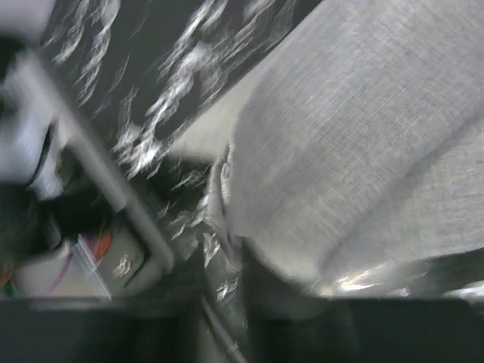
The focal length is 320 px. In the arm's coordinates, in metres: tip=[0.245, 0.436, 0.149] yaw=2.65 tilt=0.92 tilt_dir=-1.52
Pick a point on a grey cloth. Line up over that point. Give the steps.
Grey cloth: pixel (357, 152)
Where the gripper would land: (306, 211)
Gap right in the image: about 0.035 m
Gap up in the image: about 0.043 m
Image right, in the arm's axes = (cos(yaw), sin(yaw)) = (cos(2.65), sin(2.65)) = (-0.882, 0.472)
Image up, in the arm's axes = (-sin(yaw), cos(yaw)) = (-0.472, -0.882)
Move = gap right * image right + gap up * image up = 0.035 * (-0.882, 0.472) + 0.043 * (-0.472, -0.882) = (-0.051, -0.021) m
Target = tip + move = (0.245, 0.436) + (-0.051, -0.021) = (0.194, 0.415) m
Length of the move = sqrt((-0.051)^2 + (-0.021)^2) = 0.055 m
Lined up before moving (within 0.02 m)? 0.055 >= 0.02, so no
